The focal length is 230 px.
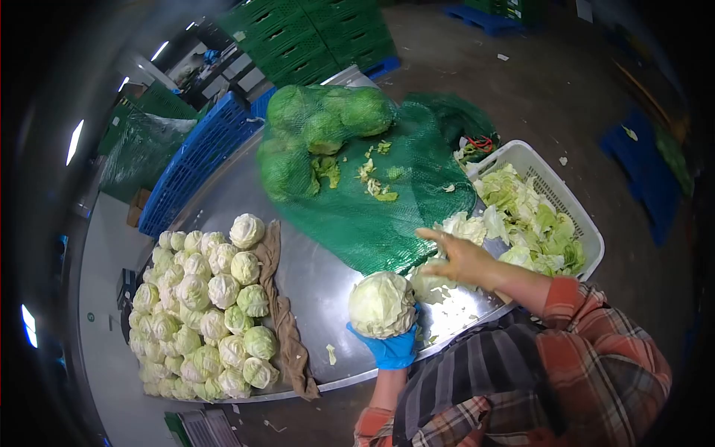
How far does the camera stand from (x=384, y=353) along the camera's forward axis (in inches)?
14.46

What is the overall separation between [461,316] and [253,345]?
0.563 meters

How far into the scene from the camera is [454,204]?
0.544m

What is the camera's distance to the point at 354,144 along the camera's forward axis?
0.745 m

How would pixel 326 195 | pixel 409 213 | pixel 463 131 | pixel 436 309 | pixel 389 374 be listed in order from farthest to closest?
pixel 463 131
pixel 326 195
pixel 409 213
pixel 436 309
pixel 389 374

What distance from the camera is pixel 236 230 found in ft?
2.243

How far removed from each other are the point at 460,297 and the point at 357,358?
0.303 meters

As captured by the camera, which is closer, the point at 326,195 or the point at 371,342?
the point at 371,342

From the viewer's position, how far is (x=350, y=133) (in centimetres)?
63.8

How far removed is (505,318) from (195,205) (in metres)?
1.635

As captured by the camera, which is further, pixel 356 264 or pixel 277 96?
pixel 277 96

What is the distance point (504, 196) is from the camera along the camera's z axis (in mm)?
725

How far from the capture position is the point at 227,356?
53.5 cm

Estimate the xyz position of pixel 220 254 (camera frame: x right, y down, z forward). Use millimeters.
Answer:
(-497, 94, 690)

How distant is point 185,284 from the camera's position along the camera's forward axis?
53.7 centimetres

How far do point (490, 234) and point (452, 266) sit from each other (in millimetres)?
212

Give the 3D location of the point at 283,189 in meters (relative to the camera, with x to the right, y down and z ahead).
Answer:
(-0.237, -0.114, 0.651)

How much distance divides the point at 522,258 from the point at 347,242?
0.425 metres

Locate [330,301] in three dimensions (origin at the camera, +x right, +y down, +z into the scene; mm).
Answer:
(-88, 202, 598)

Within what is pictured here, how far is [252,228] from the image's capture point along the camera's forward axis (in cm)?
70.0

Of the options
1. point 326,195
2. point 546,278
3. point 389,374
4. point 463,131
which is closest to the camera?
point 546,278

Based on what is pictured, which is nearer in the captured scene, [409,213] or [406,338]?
[406,338]

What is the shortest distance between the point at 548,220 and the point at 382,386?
0.828 m
